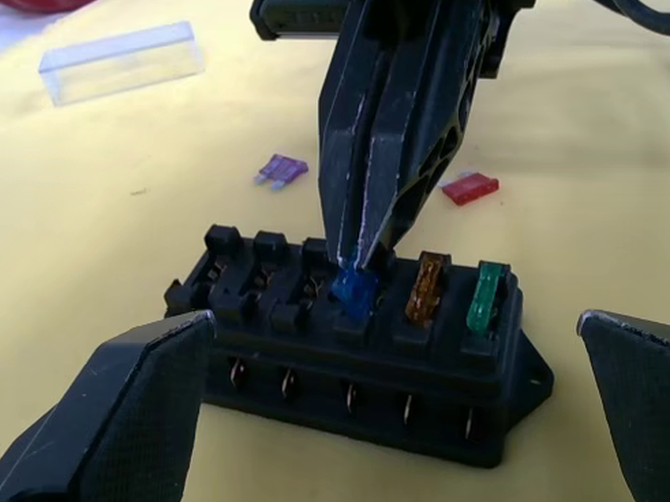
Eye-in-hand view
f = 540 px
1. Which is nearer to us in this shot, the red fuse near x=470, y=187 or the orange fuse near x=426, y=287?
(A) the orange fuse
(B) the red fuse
A
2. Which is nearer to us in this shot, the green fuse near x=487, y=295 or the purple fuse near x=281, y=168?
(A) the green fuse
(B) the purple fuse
A
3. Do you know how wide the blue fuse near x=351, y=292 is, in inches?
0.4 in
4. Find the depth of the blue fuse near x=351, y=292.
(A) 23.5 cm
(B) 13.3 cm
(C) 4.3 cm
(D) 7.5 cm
B
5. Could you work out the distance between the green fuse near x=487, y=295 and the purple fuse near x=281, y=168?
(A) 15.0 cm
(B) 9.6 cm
A
